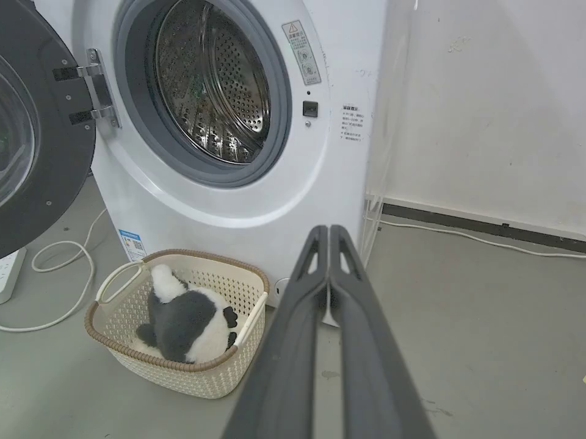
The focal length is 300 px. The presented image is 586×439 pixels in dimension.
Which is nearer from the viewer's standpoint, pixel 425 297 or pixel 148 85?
pixel 148 85

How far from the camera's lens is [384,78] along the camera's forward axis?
15.33 inches

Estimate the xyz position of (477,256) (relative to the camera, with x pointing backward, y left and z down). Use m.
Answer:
(-0.858, -0.556, 0.114)

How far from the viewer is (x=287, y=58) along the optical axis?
0.413 metres

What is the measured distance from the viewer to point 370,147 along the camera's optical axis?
0.411 meters

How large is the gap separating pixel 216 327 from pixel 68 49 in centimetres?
54.2

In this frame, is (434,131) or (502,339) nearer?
(502,339)

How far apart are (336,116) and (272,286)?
0.393 m

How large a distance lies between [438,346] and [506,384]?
141 millimetres

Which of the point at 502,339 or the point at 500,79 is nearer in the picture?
the point at 502,339

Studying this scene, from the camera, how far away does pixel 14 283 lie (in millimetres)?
838

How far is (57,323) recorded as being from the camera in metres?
0.727

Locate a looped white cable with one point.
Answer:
[93,271]

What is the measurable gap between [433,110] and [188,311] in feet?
2.637

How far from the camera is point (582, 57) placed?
2.031ft

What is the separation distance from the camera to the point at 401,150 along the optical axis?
914 millimetres

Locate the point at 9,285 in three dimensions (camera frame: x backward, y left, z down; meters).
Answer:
(-0.814, 0.734, 0.172)

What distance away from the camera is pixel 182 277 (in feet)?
2.336
